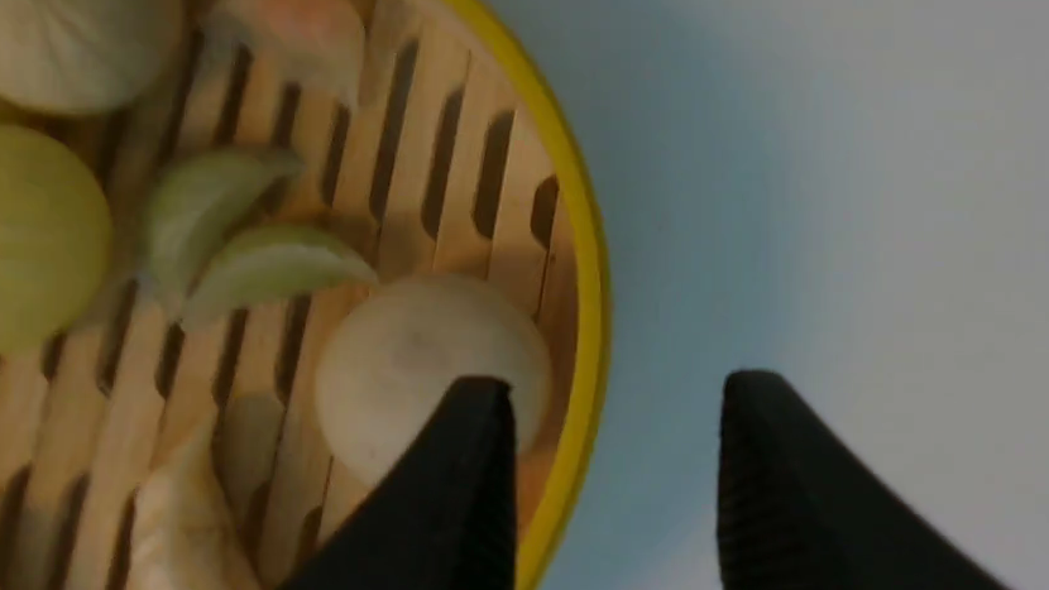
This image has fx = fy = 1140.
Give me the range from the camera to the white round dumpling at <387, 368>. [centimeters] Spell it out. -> twenty-three centimetres
